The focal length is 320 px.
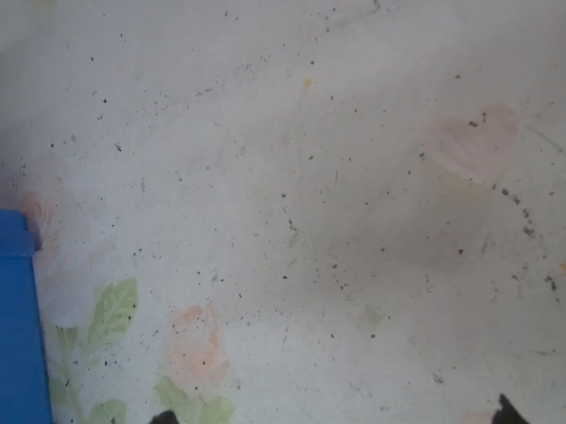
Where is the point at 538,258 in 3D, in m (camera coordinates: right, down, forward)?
(0.106, 0.018, 0.115)

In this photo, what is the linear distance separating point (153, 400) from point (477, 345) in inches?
7.16

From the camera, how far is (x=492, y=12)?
133mm

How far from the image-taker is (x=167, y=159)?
205 millimetres

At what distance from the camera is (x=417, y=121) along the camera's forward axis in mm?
143

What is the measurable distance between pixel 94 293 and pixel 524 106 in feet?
0.841

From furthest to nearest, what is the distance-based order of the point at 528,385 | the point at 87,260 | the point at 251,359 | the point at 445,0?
the point at 87,260 → the point at 251,359 → the point at 445,0 → the point at 528,385

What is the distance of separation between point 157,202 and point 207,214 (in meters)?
0.036

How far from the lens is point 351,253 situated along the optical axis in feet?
0.495

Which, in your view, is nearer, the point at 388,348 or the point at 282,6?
the point at 388,348

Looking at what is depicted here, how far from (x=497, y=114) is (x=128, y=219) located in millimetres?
208

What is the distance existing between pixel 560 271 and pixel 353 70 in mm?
125

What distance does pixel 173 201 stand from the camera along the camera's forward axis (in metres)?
0.201

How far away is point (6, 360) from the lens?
0.708 ft

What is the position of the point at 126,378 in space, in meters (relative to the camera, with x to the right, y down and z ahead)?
(-0.093, 0.096, 0.205)

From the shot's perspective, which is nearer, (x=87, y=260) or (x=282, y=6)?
(x=282, y=6)

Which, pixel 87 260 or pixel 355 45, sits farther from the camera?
pixel 87 260

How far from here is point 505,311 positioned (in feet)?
0.389

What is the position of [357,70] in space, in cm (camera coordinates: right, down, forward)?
(3.7, -6.4, 15.8)

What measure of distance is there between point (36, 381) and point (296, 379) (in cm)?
17.6

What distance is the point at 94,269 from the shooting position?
0.733 feet

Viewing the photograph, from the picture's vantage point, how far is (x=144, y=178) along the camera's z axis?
21.1 cm

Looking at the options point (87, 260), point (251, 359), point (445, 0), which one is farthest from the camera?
point (87, 260)
